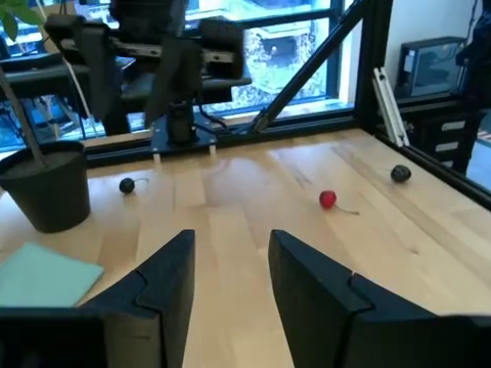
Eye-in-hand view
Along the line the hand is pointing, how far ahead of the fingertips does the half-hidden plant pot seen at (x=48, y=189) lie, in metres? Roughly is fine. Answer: About 0.30 m, forward only.
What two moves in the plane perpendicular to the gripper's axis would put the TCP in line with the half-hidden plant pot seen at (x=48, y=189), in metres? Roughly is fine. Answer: It's 0.21 m left and 0.09 m down in the gripper's frame.
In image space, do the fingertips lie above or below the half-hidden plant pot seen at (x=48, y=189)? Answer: The fingertips appear below the half-hidden plant pot seen at (x=48, y=189) in the shot.
